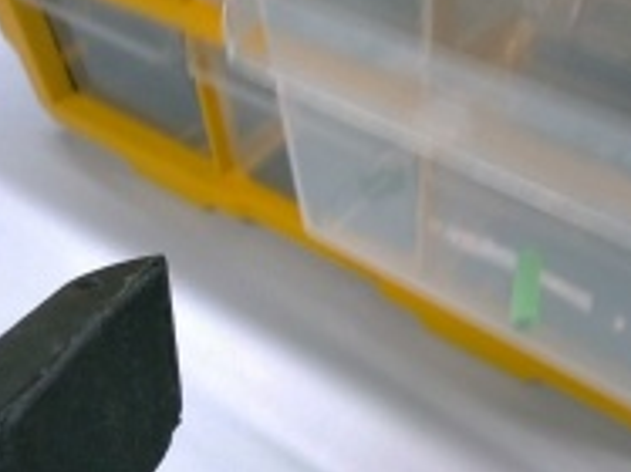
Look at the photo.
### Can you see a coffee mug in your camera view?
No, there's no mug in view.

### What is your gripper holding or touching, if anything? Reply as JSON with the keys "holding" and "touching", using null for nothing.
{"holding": null, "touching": null}

### Quick one: pixel (231, 271) nearer the lens than pixel (89, 291)?
No.

### Depth ordering question: pixel (79, 143) in front of pixel (463, 463) relative to the camera?
No.

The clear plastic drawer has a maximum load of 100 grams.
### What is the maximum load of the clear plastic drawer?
The clear plastic drawer's maximum load is 100 grams.

### camera to the pulled-out drawer seen at (521, 156) longer than camera to pixel (335, 42)?
No.

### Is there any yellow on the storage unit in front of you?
Yes, the storage unit has a yellow frame.

### Tell me the distance between pixel (598, 352) and the pulled-out drawer seen at (521, 156).
2.5 inches.

